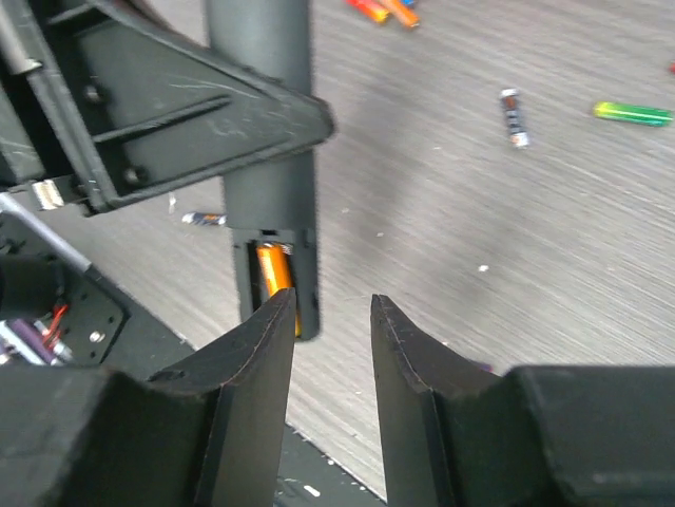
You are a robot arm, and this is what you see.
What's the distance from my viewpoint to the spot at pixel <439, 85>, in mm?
311 millimeters.
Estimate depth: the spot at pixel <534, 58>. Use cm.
29.2 centimeters.
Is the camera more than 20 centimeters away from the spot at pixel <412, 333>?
No
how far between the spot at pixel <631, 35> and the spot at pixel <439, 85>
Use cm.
About 12.7 centimeters, straight-line.
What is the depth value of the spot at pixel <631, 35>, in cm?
About 27.4 centimeters.
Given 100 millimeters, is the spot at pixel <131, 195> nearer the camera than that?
No
